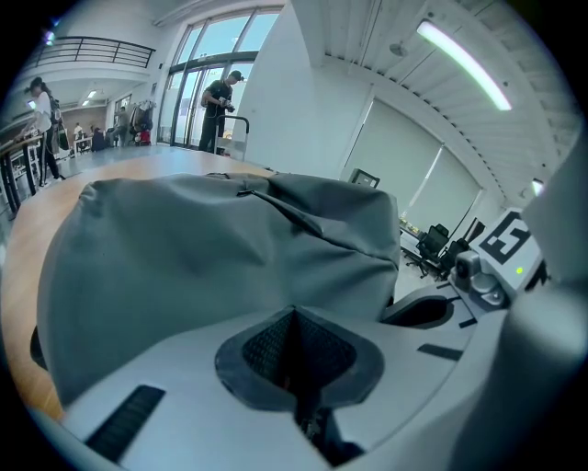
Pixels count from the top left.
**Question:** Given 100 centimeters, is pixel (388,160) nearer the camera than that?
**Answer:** no

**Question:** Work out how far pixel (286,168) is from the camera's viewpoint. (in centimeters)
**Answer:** 261.5

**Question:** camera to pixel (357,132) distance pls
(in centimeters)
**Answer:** 203.4

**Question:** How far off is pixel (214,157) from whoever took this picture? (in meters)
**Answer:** 0.669

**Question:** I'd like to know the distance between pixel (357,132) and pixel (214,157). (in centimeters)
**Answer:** 257.1

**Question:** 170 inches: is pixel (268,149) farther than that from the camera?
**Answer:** no

